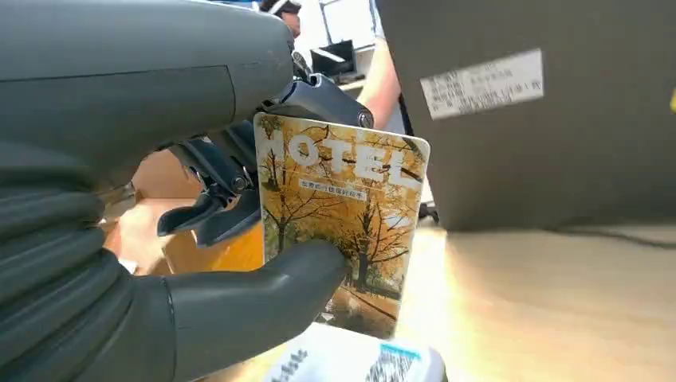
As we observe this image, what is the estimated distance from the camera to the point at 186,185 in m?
0.33

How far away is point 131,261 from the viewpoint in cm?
30.2

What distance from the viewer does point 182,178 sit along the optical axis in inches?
13.01

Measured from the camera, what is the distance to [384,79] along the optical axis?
0.61 metres
